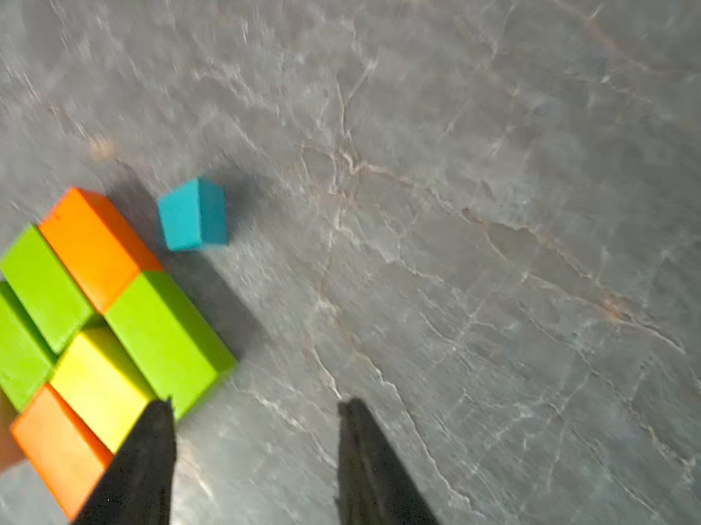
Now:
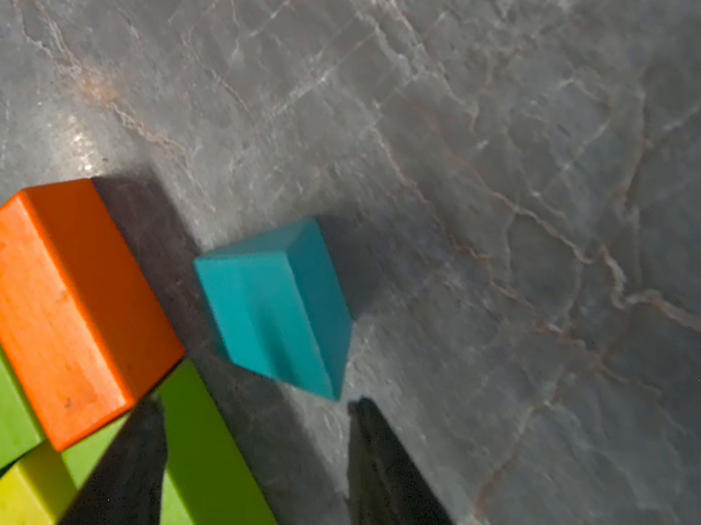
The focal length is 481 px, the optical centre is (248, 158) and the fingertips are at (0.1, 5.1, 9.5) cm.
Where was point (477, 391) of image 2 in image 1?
[307, 234]
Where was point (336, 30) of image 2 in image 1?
[215, 94]
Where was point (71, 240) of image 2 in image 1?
[99, 210]
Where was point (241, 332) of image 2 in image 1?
[184, 220]
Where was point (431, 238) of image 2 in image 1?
[271, 169]
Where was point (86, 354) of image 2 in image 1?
[113, 254]
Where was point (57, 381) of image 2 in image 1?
[98, 274]
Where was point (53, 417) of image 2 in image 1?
[97, 295]
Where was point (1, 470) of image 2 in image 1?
[69, 339]
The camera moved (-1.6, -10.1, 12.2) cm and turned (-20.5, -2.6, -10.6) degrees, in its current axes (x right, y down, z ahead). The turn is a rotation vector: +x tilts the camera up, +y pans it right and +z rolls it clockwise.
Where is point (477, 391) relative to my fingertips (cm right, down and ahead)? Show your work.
Match in image 1: (307, 234)
Lens distortion: small
Corrected for the turn = (307, 234) rotated by (20.5, 2.6, 10.6) degrees = (331, 73)
Parallax in y = 73 - 391 = -318 px
Pixels from centre = 73 - 158 = -85 px
Depth = (focal length * move down - pixels from centre * move ahead) / parallax = (481 * (-10.1) - (-85) * 12.2) / (-318) = (-4858.1 - (-1037)) / (-318) = -3821.1 / (-318) = 12.0 cm
Right of the camera ≈ 5.7 cm
Down from the camera ≈ 5.4 cm
From the fingertips = (right, down, depth) - fingertips = (5.7, 5.4, 12.0) - (0.1, 5.1, 9.5) = (5.6, 0.3, 2.5) cm
Between the fingers? no
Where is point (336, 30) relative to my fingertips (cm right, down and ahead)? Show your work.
Match in image 1: (215, 94)
Lens distortion: small
Corrected for the turn = (215, 94) rotated by (20.5, 2.6, 10.6) degrees = (265, -101)
Parallax in y = -101 - 30 = -131 px
Pixels from centre = -101 - 158 = -259 px
Depth = (focal length * move down - pixels from centre * move ahead) / parallax = (481 * (-10.1) - (-259) * 12.2) / (-131) = (-4858.1 - (-3159.8)) / (-131) = -1698.3 / (-131) = 13.0 cm
Right of the camera ≈ 2.4 cm
Down from the camera ≈ -3.2 cm
From the fingertips = (right, down, depth) - fingertips = (2.4, -3.2, 13.0) - (0.1, 5.1, 9.5) = (2.3, -8.3, 3.5) cm
Between the fingers? no
